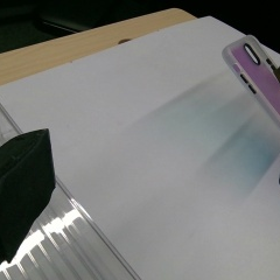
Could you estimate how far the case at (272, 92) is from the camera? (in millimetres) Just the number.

256

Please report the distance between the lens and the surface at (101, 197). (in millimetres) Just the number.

261

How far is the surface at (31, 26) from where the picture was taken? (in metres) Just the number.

1.617

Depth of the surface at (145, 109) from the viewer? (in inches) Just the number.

14.0

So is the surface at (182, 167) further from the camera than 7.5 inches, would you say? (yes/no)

yes

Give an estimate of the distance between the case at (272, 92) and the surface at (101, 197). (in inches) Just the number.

8.1

